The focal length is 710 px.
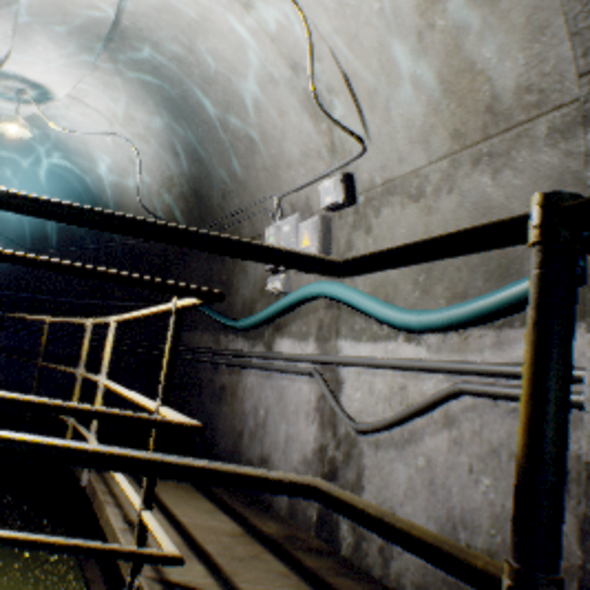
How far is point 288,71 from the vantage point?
16.7ft

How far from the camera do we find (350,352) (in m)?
4.81

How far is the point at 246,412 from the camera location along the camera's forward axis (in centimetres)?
650

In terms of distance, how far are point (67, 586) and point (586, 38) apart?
16.7 feet

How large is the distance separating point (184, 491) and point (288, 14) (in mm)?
3625

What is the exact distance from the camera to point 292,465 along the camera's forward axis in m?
5.41

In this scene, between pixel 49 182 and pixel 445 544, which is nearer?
pixel 445 544

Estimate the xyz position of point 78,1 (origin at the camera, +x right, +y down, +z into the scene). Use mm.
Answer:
(-1802, -2451, 5471)

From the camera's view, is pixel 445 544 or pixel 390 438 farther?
pixel 390 438

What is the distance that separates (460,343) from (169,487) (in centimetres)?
294

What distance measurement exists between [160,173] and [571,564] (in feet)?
20.8

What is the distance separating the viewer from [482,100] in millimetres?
3552

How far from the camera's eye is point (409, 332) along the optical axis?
3881mm

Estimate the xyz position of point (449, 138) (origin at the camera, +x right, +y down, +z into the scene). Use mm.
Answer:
(783, -842, 3840)

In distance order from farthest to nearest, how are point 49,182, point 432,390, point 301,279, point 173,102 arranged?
point 49,182 > point 173,102 > point 301,279 > point 432,390

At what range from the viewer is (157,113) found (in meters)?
7.33

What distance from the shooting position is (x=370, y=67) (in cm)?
429

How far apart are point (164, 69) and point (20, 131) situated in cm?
234

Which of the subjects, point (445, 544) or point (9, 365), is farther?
point (9, 365)

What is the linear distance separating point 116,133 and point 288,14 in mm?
3966

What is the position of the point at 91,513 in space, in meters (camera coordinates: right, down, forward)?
(-1.83, 1.91, 6.24)

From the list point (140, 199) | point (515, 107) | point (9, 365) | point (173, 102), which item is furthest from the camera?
point (9, 365)

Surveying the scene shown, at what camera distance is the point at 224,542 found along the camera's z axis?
4180 millimetres
